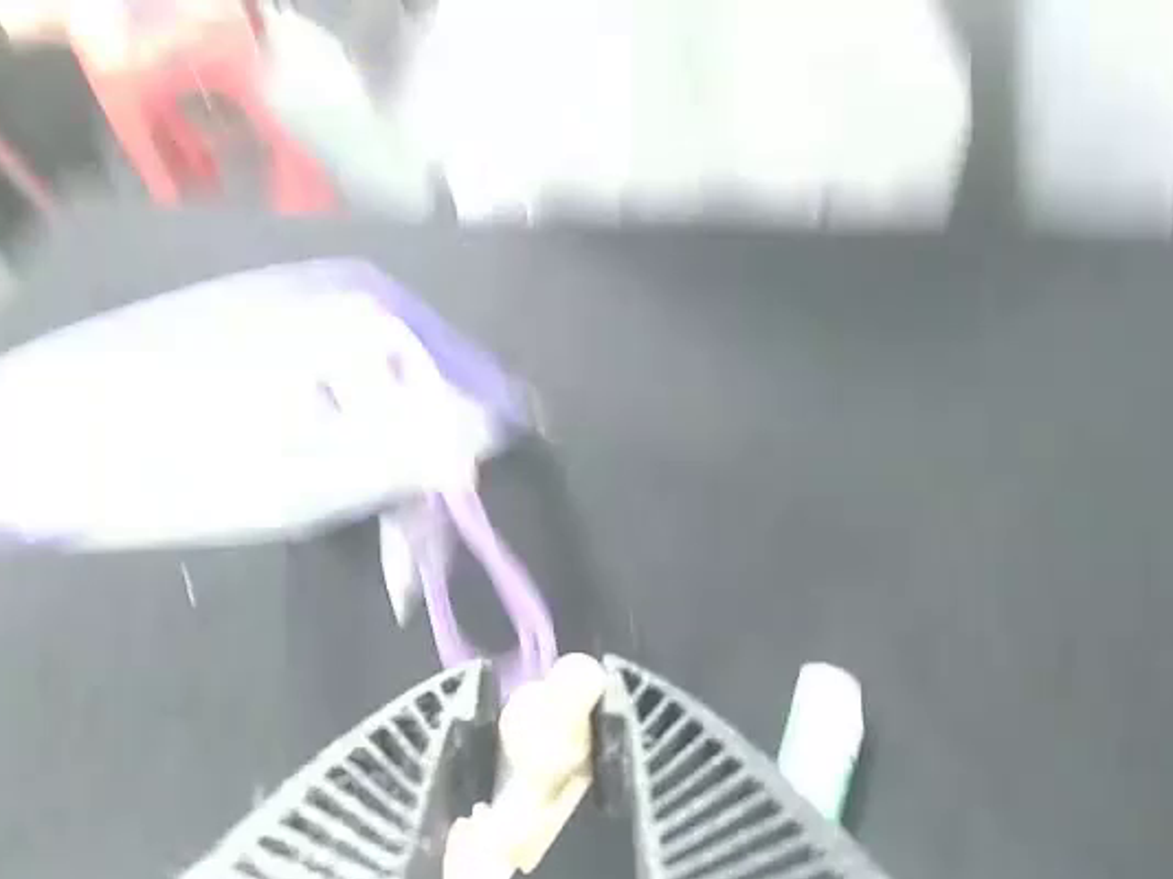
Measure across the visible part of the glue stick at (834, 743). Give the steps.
Real size ≈ 2.4 cm
Edge pixels: (785, 731), (862, 751)
Size in pixels = √((862 - 785)² + (751 - 731)²) = 80 px
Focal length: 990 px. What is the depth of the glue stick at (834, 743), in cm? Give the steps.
Distance from the camera = focal length × real size / size in pixels = 990 × 2.4 / 80 = 29.7 cm
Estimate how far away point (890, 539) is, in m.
0.356
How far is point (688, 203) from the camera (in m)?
0.499
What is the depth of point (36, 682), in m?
0.452
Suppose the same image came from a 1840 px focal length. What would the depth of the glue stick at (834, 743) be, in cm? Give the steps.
Distance from the camera = focal length × real size / size in pixels = 1840 × 2.4 / 80 = 55.2 cm
